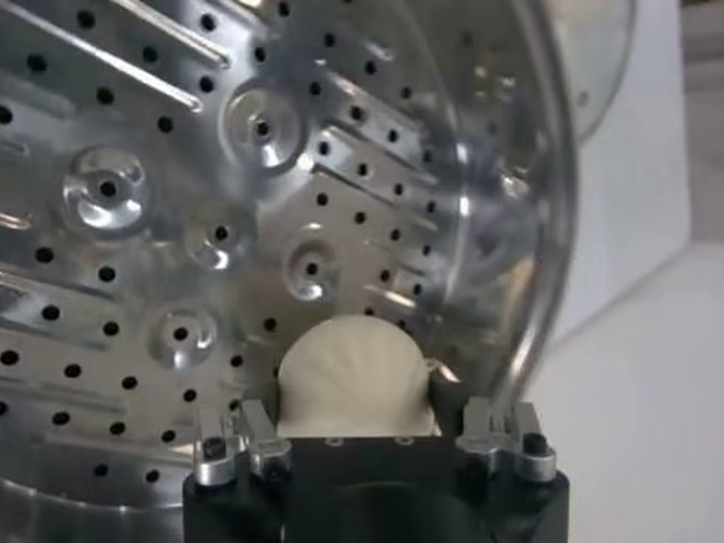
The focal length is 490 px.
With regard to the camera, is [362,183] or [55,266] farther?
[362,183]

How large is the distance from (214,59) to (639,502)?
18.32 inches

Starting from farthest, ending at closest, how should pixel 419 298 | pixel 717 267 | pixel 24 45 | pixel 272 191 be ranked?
pixel 717 267, pixel 419 298, pixel 272 191, pixel 24 45

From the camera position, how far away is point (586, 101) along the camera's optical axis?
1.725 feet

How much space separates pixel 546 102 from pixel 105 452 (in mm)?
245

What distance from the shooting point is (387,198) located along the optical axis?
10.16 inches

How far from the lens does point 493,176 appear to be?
0.26 metres

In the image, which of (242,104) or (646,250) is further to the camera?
(646,250)

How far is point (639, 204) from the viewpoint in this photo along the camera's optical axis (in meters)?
0.61

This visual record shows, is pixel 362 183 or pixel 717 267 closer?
pixel 362 183

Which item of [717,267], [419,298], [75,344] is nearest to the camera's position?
[75,344]

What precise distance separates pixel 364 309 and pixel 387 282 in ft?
0.06

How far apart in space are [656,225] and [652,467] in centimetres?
33.1

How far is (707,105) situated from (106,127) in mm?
1223

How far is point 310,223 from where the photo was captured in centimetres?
23.9

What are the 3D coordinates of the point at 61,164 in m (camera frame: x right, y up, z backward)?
(-0.115, 0.041, -0.179)

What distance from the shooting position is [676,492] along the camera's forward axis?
1.371ft

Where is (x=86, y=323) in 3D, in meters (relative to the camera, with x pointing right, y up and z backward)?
(-0.115, -0.022, -0.195)

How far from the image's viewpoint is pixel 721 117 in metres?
0.99

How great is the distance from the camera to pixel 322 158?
0.24 metres

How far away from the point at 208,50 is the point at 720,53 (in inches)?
52.05

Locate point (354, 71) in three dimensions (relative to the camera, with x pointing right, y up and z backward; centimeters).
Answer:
(-0.4, 9.6, -23.6)

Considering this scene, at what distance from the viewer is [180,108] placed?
0.652 ft
